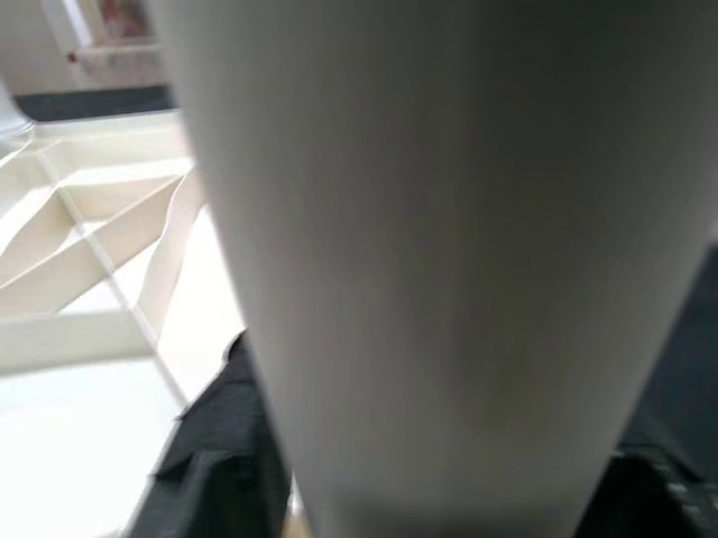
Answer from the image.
[INFO] range to the surface at [447, 237]: 42 mm
[INFO] the surface at [587, 70] camera range: 35 mm
[INFO] Euclidean the surface at [407, 341]–the surface at [587, 70]: 30 mm
[INFO] the surface at [447, 237] → the surface at [273, 61] length: 22 mm
[INFO] spatial distance the surface at [498, 272] to the surface at [252, 433]: 41 mm
